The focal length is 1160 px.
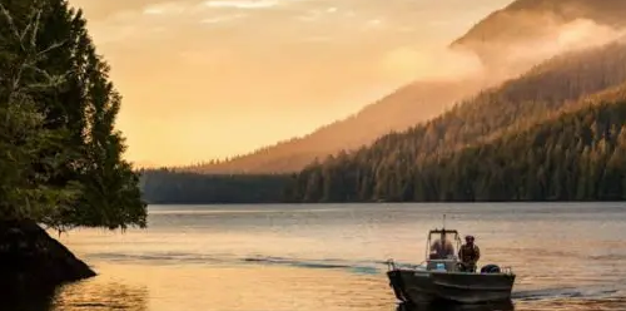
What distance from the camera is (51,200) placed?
57572mm

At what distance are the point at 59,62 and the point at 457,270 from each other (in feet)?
88.7

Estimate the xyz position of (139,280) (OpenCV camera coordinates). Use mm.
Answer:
(-11890, 8543, 79053)

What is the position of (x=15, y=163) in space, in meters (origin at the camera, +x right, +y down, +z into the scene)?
(-12.70, 0.35, 49.04)

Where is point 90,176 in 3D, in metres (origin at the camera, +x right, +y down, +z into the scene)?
(-13.40, 1.24, 69.43)

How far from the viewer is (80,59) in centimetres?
7110

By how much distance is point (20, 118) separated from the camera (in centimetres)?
5260

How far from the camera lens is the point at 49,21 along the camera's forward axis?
229 feet

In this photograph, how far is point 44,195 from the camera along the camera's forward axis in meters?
57.5

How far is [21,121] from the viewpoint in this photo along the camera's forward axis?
2071 inches

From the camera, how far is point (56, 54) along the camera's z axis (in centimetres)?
6849

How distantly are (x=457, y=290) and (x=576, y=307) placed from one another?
22.6ft

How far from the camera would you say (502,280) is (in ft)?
189

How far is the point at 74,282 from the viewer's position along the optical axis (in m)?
74.7

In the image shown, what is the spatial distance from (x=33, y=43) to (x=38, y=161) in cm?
707
